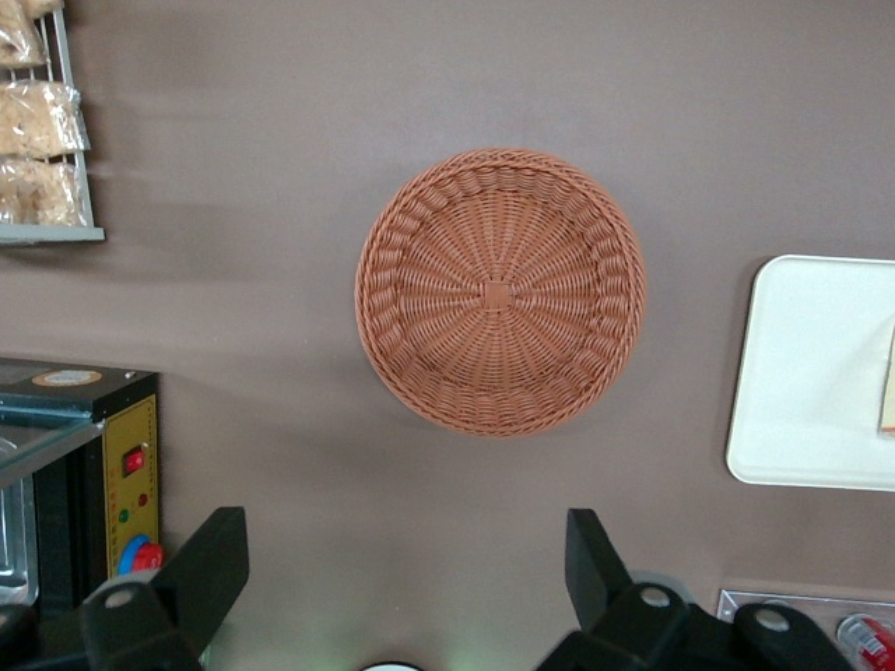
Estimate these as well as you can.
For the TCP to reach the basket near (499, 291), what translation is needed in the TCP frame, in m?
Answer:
right 0.067 metres / up 0.036 metres / forward 0.438 metres
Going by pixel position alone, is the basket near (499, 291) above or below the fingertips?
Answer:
above
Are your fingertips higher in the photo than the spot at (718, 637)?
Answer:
yes
